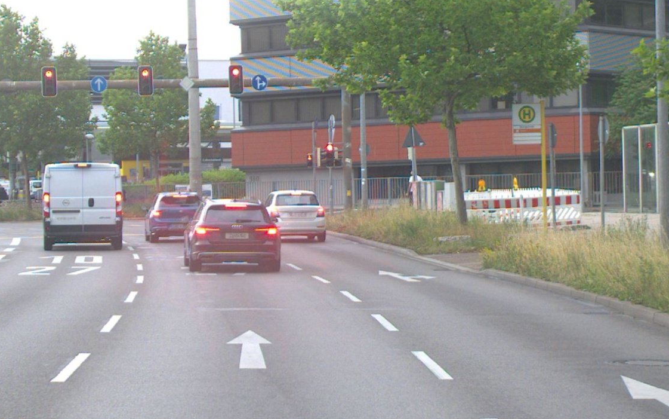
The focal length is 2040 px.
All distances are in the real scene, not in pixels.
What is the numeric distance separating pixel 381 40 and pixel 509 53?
675 cm

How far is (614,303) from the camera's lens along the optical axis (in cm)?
2868

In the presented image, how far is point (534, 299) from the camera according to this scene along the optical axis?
1225 inches

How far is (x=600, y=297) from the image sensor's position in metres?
29.9

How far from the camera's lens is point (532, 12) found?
50.8 metres

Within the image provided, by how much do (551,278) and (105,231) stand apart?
19.6m

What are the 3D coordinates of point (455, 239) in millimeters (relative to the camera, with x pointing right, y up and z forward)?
(2895, -725, 49086)

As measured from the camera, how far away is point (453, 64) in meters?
51.5

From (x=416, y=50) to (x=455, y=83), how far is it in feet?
4.27

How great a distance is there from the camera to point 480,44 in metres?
49.7

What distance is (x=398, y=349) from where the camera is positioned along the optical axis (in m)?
21.0

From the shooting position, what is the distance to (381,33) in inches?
1970

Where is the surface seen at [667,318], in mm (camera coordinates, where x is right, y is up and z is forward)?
(4075, -1319, 25063)

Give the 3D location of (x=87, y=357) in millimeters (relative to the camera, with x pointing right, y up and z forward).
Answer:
(-2390, -1425, 19751)

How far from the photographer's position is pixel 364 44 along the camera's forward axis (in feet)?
168
